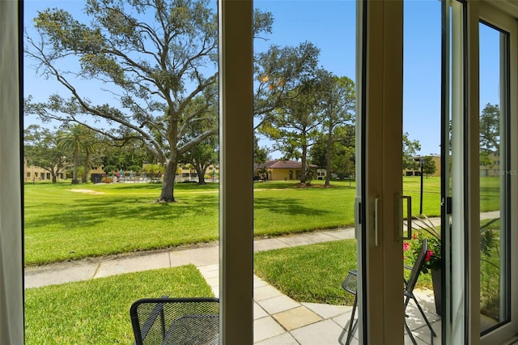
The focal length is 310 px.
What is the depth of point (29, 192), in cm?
174.5
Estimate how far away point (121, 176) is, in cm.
195.6
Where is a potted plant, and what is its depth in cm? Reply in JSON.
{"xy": [431, 253], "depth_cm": 302.8}
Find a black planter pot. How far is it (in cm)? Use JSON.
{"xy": [437, 289], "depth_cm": 300.3}
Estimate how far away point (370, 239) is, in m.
2.480
